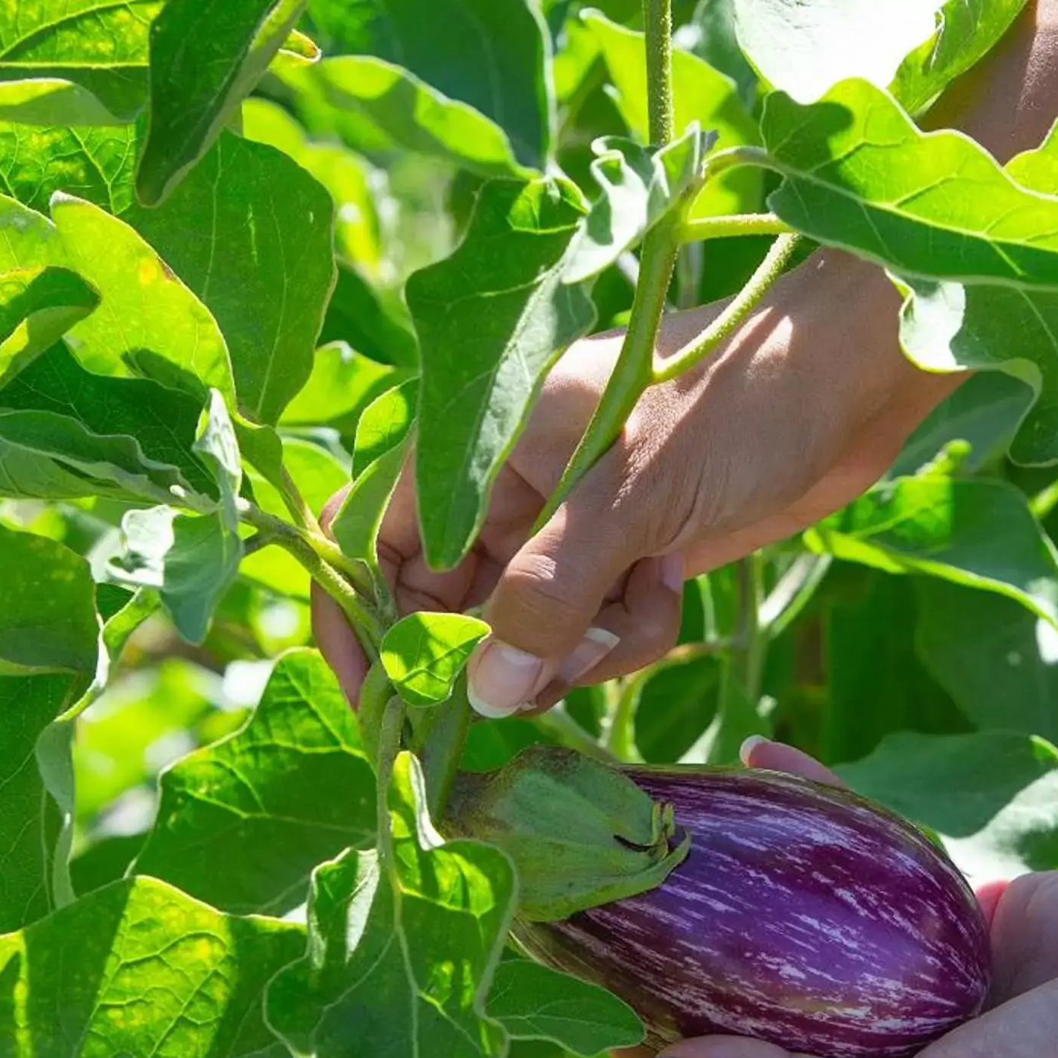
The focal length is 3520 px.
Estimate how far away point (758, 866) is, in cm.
93.5
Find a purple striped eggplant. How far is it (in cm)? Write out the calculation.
Location: (785, 924)
Opposite edges: (520, 924), (986, 947)
Apparent span = √((986 - 520)² + (947 - 924)²) = 467 px
Actual span ≈ 12.5 cm
Depth = focal length · actual span / apparent span = 3520 · 12.5 / 467 = 94.2 cm
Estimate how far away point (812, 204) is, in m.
0.782
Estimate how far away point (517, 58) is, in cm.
106.2
